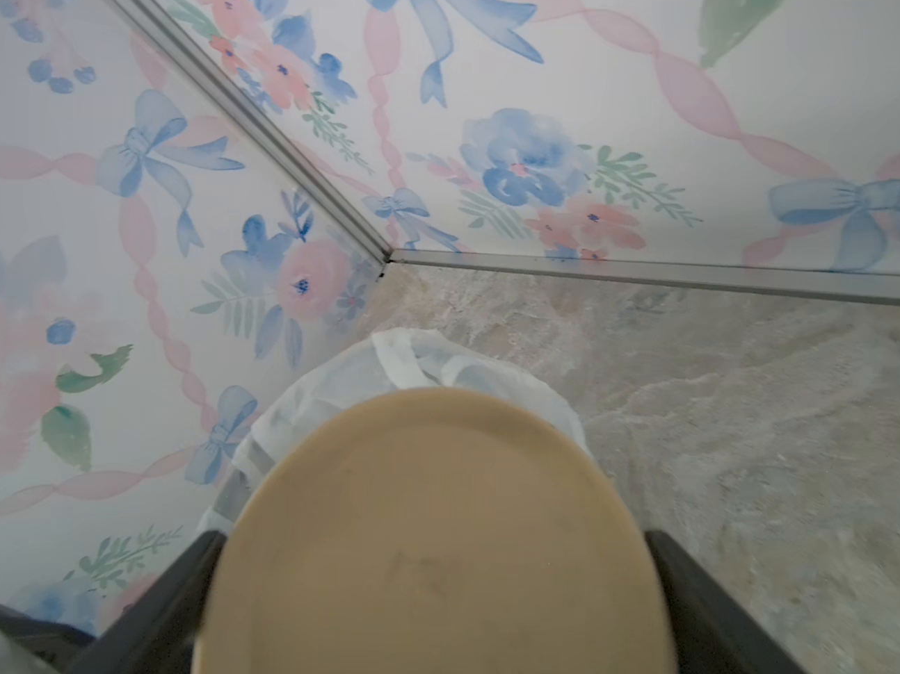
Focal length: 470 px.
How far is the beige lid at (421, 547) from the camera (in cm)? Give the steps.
Real size ≈ 7.3 cm
Edges: (225, 547), (645, 547)
Size in pixels = 645 - 225 = 420 px
Distance = focal length × real size / size in pixels = 470 × 7.3 / 420 = 8.2 cm
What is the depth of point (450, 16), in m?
0.420
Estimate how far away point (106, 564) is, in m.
0.625
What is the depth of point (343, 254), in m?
0.871
